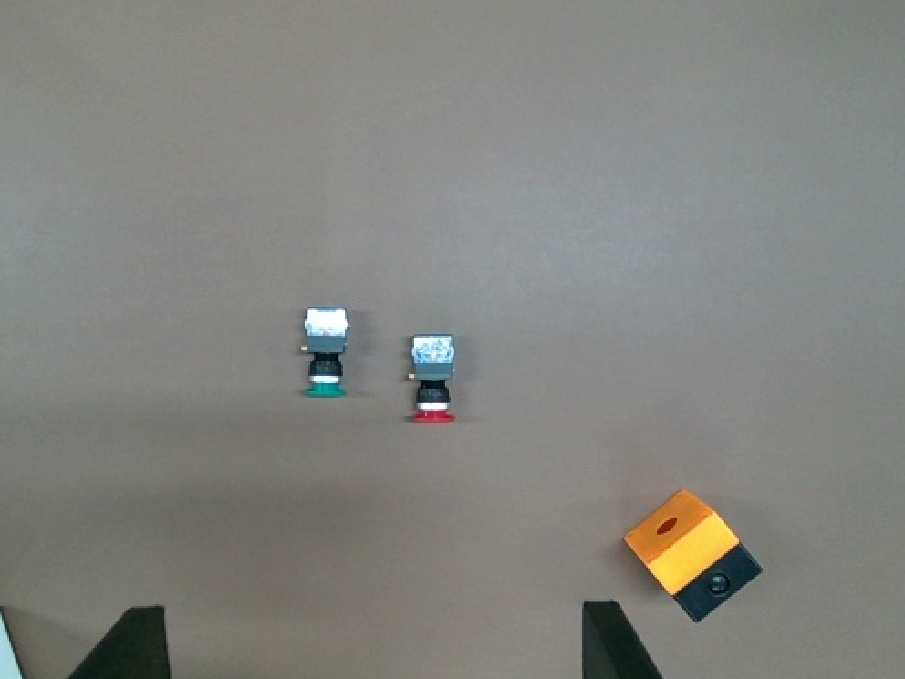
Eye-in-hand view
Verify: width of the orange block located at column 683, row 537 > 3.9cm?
yes
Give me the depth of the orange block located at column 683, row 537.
Maybe 0.570m.
